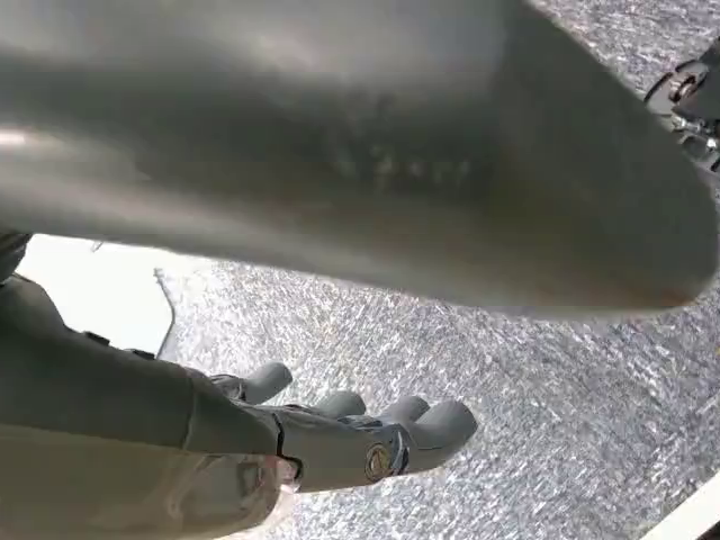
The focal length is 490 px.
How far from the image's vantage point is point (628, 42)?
0.592 meters

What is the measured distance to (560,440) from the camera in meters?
0.573

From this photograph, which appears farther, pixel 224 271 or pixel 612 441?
pixel 224 271

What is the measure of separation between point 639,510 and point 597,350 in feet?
0.552

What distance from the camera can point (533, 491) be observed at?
0.585 meters

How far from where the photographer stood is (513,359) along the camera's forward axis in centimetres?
62.9

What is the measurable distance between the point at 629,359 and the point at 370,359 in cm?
38.5

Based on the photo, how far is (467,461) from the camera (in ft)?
2.136

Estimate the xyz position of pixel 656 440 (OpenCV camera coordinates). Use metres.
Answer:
(0.307, 0.177, 0.508)

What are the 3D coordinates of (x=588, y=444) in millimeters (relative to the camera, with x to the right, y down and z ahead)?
(258, 198, 552)

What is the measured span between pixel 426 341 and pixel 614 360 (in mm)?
258

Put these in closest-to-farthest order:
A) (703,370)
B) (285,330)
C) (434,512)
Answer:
(703,370)
(434,512)
(285,330)

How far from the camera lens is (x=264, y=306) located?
1.011 m

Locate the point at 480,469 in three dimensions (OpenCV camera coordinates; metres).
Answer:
(0.157, 0.261, 0.636)

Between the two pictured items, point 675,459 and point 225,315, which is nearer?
point 675,459

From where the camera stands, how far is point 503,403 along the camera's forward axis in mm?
629

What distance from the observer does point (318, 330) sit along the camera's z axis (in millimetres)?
894

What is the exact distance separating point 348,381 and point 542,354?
1.123ft

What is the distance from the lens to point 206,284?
1.186m

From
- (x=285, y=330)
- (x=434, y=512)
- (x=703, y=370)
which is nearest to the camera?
(x=703, y=370)

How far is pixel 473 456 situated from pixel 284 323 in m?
0.459

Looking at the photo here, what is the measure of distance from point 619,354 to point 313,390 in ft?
1.698
